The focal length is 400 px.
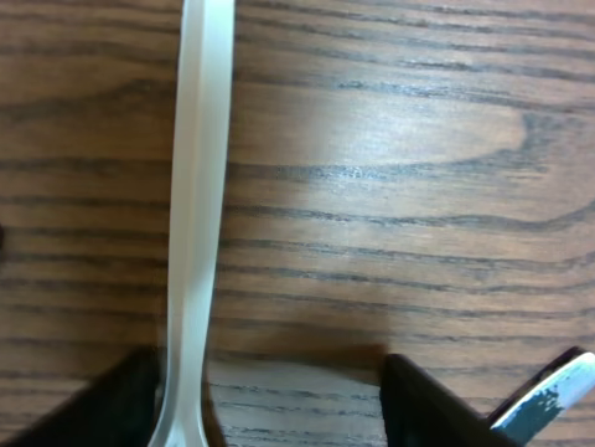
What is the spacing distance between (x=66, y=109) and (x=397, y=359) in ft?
0.29

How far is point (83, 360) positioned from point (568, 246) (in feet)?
0.40

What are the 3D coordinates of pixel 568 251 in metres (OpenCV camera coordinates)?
(0.065, 0.007, 0.100)

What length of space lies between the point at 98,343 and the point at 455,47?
4.18 inches

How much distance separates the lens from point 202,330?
93 millimetres

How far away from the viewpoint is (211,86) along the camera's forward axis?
8.5 cm

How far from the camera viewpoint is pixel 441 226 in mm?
96

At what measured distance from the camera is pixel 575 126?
9.4 cm

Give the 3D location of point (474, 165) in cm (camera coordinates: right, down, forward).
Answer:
(4.0, -1.3, 9.4)

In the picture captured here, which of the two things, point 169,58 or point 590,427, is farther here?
point 590,427

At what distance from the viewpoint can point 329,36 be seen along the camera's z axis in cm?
8.6

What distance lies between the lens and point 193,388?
3.70 inches

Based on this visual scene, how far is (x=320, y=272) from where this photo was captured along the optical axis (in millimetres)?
96

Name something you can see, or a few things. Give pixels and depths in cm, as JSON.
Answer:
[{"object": "pale silvery utensil handle", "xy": [197, 186], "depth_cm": 8.8}]

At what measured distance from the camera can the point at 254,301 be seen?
96 millimetres
